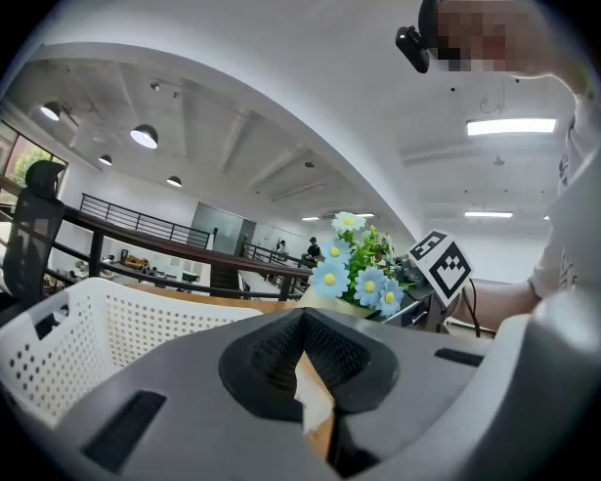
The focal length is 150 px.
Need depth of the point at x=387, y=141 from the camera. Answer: Approximately 83.4 in.
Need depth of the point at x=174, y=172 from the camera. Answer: Approximately 168.5 in.
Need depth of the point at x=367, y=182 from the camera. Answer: Approximately 63.1 in.
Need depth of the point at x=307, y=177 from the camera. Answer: Approximately 171.5 in.
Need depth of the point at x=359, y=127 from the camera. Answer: Approximately 62.3 in.
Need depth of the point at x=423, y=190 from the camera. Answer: Approximately 118.5 in.
